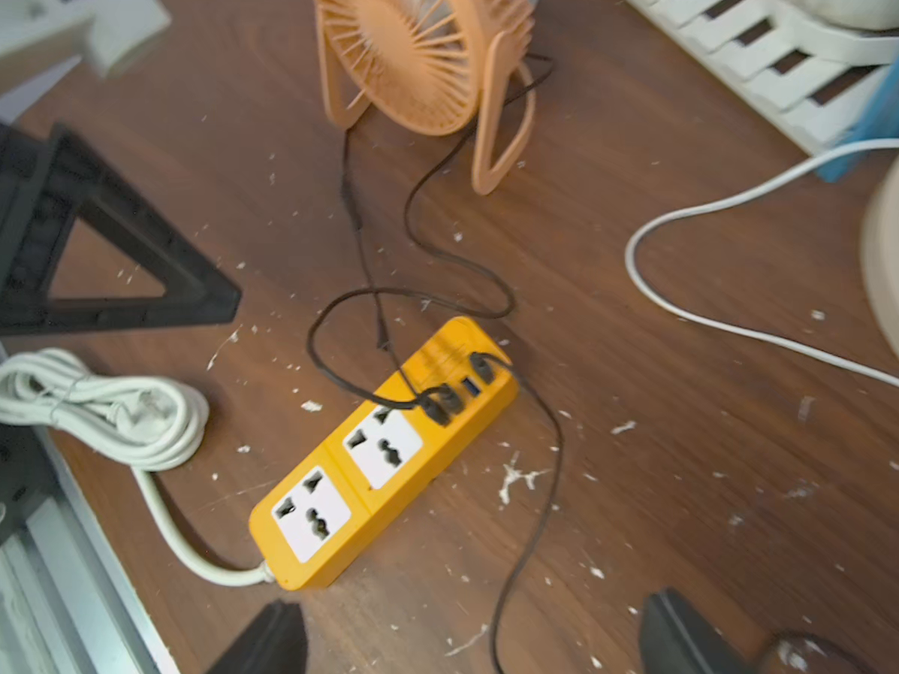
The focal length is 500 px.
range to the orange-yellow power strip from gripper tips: 18 cm
